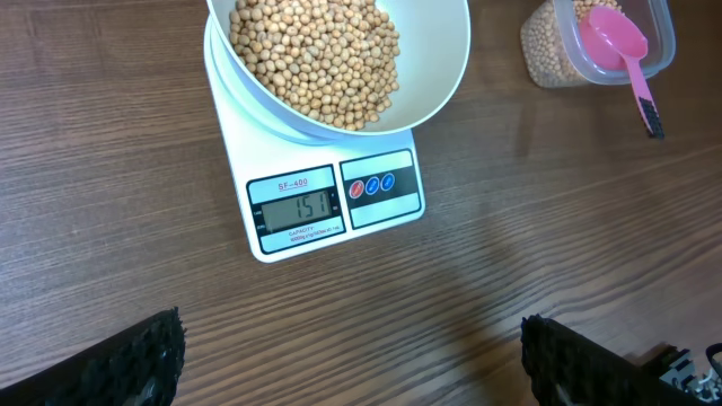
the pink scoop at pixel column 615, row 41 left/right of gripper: right
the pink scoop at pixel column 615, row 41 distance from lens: 36.7 centimeters
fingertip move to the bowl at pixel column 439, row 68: right 5.5 centimeters / up 4.4 centimeters / forward 20.6 centimeters
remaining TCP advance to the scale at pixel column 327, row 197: 18.8 centimeters
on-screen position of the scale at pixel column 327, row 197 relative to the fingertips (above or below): above
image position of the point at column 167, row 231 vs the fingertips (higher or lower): higher
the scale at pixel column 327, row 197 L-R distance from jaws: left 2.7 centimeters
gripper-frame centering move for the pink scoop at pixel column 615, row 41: right 25.6 centimeters / up 5.9 centimeters
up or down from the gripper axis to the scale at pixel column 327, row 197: down
